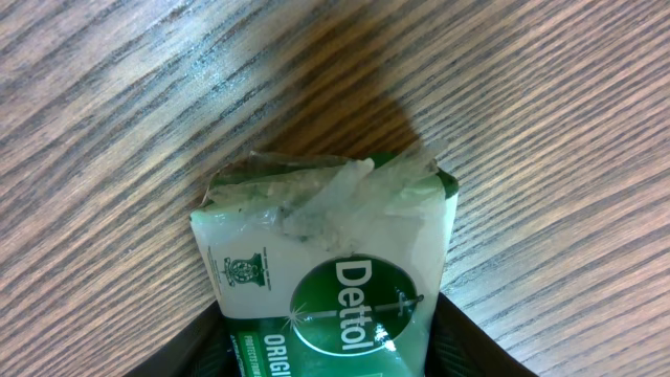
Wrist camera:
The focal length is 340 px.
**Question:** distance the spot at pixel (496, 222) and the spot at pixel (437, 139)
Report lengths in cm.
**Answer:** around 3.5 cm

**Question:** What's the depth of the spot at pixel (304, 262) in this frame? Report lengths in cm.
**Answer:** around 6.6 cm

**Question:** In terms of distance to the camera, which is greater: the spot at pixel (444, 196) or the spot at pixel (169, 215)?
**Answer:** the spot at pixel (169, 215)

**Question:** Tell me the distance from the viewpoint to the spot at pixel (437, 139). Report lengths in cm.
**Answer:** around 9.0 cm

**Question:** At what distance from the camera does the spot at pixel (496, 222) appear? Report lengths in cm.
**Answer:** around 10.3 cm

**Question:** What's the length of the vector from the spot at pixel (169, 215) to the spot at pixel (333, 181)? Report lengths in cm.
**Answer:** around 5.4 cm

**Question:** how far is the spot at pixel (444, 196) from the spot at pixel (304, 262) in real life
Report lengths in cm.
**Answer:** around 3.0 cm

